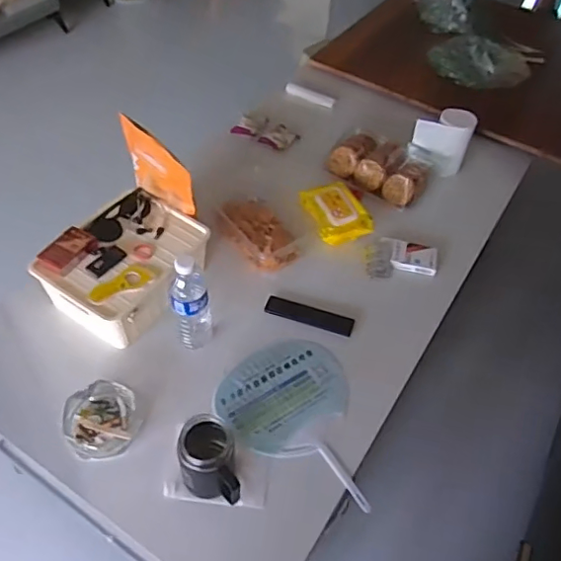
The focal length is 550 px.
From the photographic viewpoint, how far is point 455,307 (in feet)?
4.783

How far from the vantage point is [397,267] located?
1.078 meters

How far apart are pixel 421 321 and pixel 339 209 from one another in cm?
28.3

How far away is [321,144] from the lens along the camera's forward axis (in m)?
1.300

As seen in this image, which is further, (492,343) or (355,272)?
(492,343)

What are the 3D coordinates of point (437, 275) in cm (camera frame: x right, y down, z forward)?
(30.5, -1.1, 106.8)

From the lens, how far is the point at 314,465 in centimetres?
84.3

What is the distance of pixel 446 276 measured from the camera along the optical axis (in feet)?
3.499

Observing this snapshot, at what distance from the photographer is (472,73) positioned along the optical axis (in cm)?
146.5

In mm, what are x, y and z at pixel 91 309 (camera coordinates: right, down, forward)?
(-306, 47, 887)

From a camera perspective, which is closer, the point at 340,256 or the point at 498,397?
the point at 340,256

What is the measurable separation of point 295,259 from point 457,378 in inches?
24.04

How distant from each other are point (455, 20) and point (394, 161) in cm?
66.5

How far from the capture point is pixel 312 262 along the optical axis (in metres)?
1.074

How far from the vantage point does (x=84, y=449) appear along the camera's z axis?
81.5cm

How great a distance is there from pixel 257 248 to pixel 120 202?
26.5 cm

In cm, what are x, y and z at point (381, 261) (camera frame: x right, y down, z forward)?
(19.9, -3.8, 107.9)

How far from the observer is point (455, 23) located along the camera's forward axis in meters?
1.598

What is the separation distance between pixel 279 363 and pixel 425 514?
1.995ft

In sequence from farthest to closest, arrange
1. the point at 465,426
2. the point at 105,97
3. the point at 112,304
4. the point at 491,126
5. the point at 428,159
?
1. the point at 105,97
2. the point at 491,126
3. the point at 465,426
4. the point at 428,159
5. the point at 112,304

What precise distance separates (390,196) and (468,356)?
1.632 ft

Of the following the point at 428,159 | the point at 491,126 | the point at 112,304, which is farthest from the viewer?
the point at 491,126

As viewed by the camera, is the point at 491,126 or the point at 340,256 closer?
the point at 340,256
